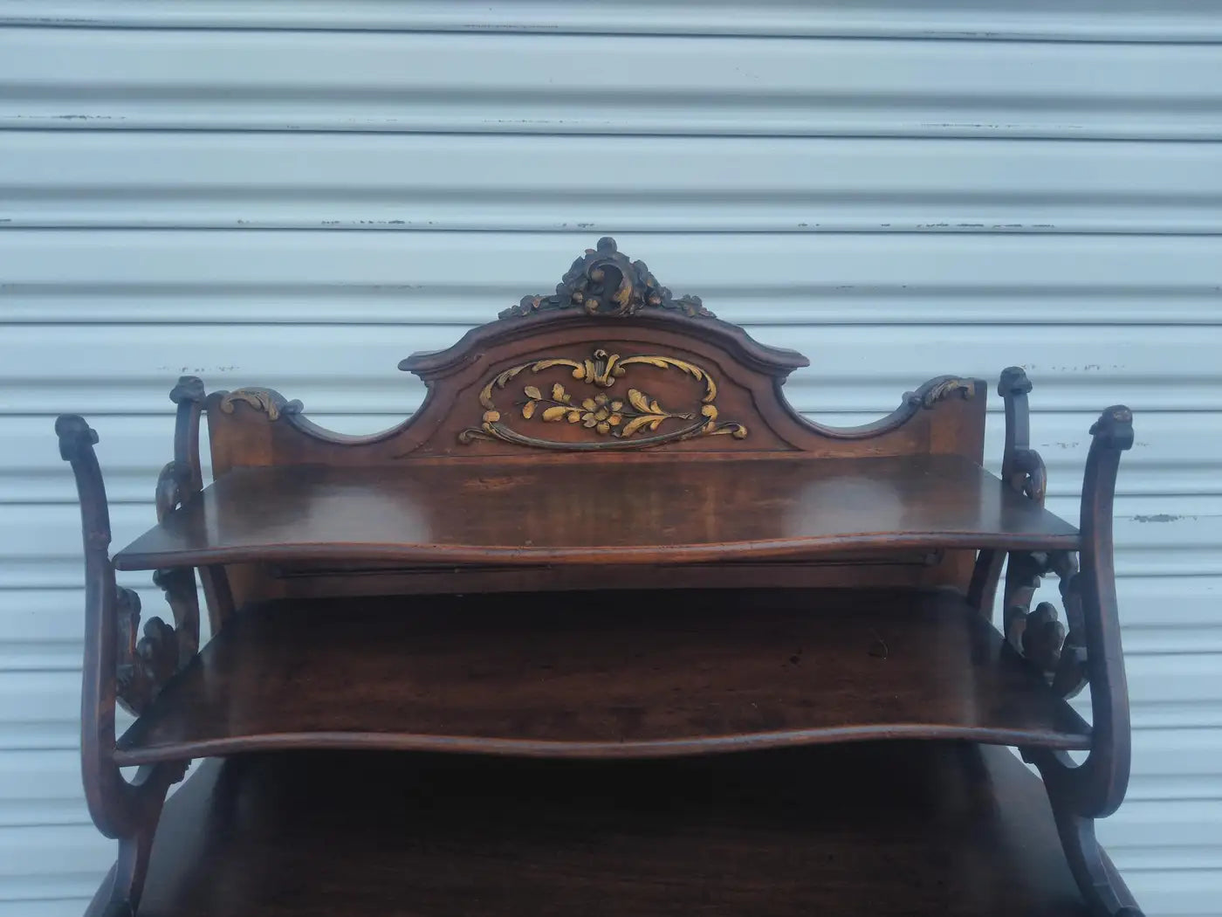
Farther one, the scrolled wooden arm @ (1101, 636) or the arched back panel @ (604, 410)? arched back panel
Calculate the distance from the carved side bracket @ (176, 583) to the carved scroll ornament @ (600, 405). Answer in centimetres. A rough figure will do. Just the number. 43
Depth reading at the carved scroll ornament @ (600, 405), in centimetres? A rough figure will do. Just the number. 113
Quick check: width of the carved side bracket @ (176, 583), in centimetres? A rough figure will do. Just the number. 7
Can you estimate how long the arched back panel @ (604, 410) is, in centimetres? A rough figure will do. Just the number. 75
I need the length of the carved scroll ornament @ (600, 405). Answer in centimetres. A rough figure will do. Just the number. 26
